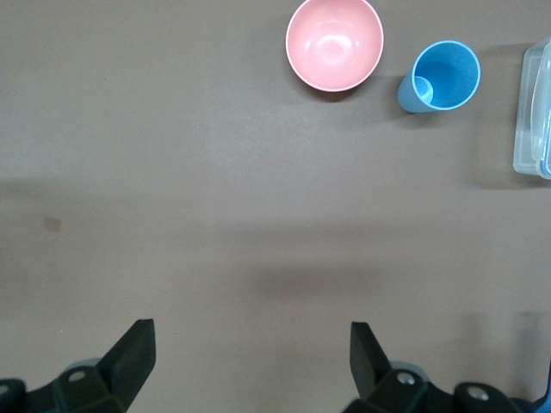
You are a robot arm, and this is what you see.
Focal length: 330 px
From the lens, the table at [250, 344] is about 57.6 cm away.
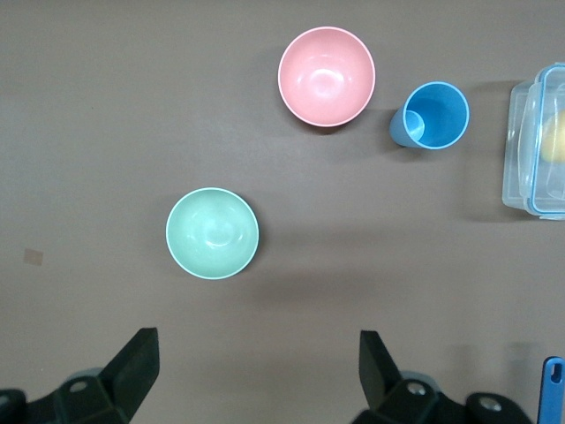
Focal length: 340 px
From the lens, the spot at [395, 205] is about 54.5 cm away.
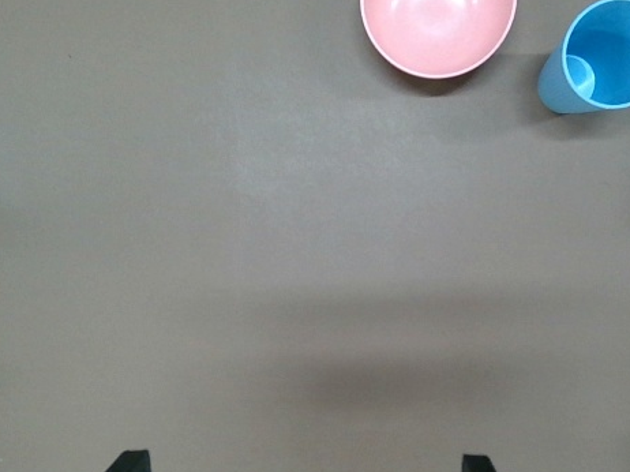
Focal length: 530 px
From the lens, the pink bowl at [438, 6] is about 50.7 cm away.
